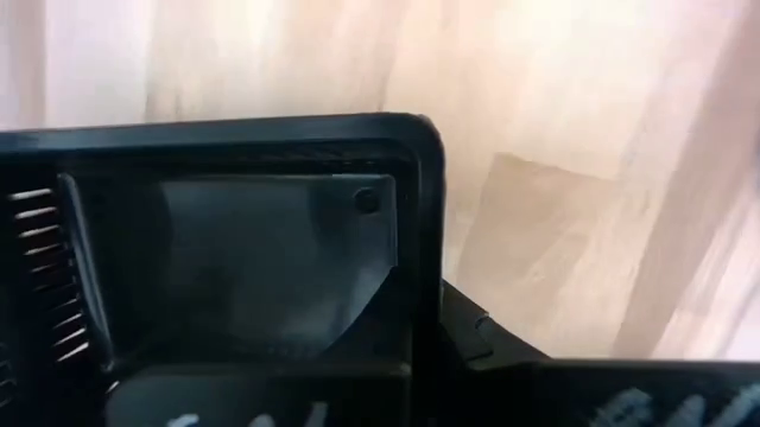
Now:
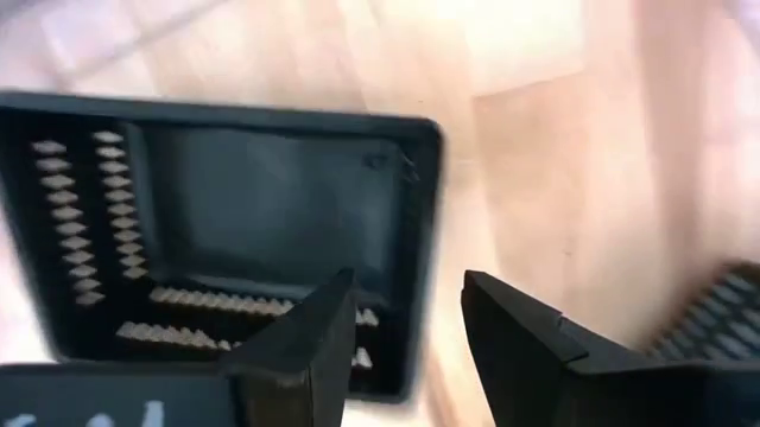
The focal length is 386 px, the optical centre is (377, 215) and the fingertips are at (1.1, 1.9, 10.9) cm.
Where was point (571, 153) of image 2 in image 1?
[562, 256]
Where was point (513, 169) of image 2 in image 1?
[501, 244]
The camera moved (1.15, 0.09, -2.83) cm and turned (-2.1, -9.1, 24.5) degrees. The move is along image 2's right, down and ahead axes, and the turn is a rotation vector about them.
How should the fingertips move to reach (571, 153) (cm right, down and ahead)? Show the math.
Match in image 1: (562, 256)
Lens distortion: small
Corrected for the turn = (562, 256) rotated by (2.1, 9.1, -24.5) degrees = (640, 143)
Parallax in x = 640 - 571 = 69 px
Pixels from centre = 640 - 377 = 263 px
Depth = (focal length * move right - pixels from centre * move ahead) / parallax = (386 * 1.15 - 263 * (-2.83)) / 69 = (443.9 - (-744.29)) / 69 = 1188.19 / 69 = 17.2 cm
Right of the camera = (x - centre x) * depth / focal length = (571 - 377) * 17.2 / 386 = 8.6 cm
Down from the camera = (y - centre y) * depth / focal length = (153 - 215) * 17.2 / 386 = -2.8 cm
From the fingertips = (right, down, depth) - fingertips = (8.6, -2.8, 17.2) - (1.1, 1.9, 10.9) = (7.5, -4.7, 6.3) cm
Between the fingers? no
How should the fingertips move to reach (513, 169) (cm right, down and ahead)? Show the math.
Match in image 1: (501, 244)
Lens distortion: small
Corrected for the turn = (501, 244) rotated by (2.1, 9.1, -24.5) degrees = (569, 160)
Parallax in x = 569 - 513 = 56 px
Pixels from centre = 569 - 377 = 192 px
Depth = (focal length * move right - pixels from centre * move ahead) / parallax = (386 * 1.15 - 192 * (-2.83)) / 56 = (443.9 - (-543.36)) / 56 = 987.26 / 56 = 17.6 cm
Right of the camera = (x - centre x) * depth / focal length = (513 - 377) * 17.6 / 386 = 6.2 cm
Down from the camera = (y - centre y) * depth / focal length = (169 - 215) * 17.6 / 386 = -2.1 cm
From the fingertips = (right, down, depth) - fingertips = (6.2, -2.1, 17.6) - (1.1, 1.9, 10.9) = (5.1, -4.0, 6.7) cm
Between the fingers? no
